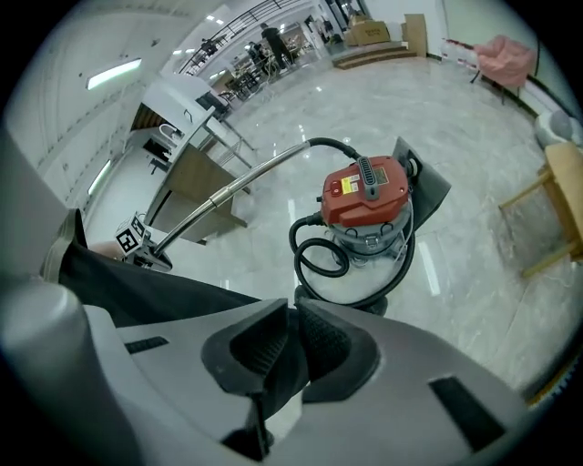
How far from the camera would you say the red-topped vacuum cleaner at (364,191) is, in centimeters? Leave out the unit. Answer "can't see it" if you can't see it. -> 35.2
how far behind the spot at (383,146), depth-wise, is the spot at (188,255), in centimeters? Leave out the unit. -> 88.7
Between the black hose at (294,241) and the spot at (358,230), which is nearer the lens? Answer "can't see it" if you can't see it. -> spot at (358,230)
